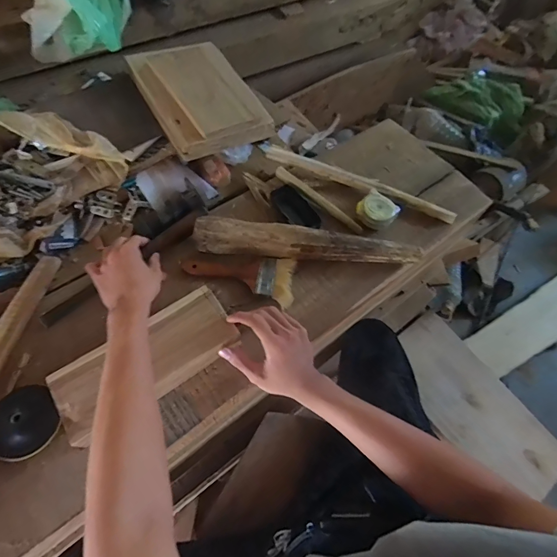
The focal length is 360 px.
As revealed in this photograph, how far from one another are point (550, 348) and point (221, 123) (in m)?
1.344

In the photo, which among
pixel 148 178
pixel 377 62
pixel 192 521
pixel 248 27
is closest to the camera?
pixel 148 178

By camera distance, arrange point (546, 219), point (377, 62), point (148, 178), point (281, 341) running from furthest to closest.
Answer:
point (546, 219) → point (377, 62) → point (148, 178) → point (281, 341)

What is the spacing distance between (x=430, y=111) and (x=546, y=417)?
47.38 inches

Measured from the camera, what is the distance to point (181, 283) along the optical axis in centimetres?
58.2

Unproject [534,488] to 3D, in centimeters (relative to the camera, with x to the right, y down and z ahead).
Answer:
(71.4, 58.2, 103.0)

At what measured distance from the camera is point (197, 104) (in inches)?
25.14

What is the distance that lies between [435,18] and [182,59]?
164.3 centimetres

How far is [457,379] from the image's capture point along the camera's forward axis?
1.133 meters

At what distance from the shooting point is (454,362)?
3.764 feet

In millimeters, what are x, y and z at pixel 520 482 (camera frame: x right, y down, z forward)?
(680, 572, 1039)

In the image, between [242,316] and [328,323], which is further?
[328,323]

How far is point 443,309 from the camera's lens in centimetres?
115.2

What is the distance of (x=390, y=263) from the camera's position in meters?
0.615

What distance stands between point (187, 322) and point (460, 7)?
7.289 ft

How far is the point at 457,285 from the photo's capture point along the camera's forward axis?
1205mm

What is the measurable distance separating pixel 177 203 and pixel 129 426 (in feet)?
1.257

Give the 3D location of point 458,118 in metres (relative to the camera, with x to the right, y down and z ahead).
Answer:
(0.815, -0.732, 1.590)

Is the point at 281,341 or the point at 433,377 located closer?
the point at 281,341

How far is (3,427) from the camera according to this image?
1.483ft

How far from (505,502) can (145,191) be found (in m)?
0.668

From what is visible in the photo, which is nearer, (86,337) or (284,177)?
(86,337)

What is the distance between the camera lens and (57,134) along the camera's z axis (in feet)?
1.914
